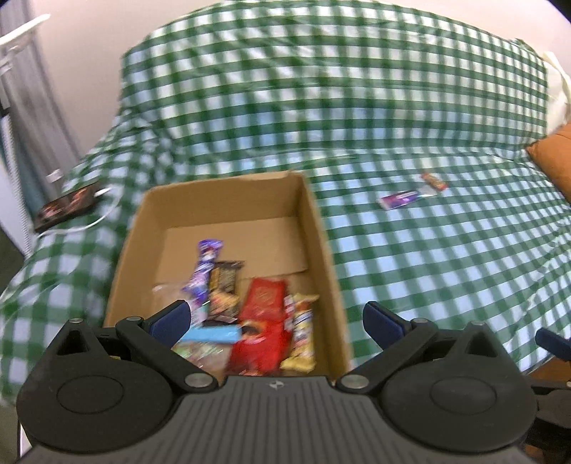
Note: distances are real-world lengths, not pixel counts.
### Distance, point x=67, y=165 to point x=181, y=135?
About 53.3 centimetres, straight-line.

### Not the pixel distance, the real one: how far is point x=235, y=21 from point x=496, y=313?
Somewhere around 82.0 centimetres.

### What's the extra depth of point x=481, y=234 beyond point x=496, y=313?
Around 12.4 centimetres deeper.

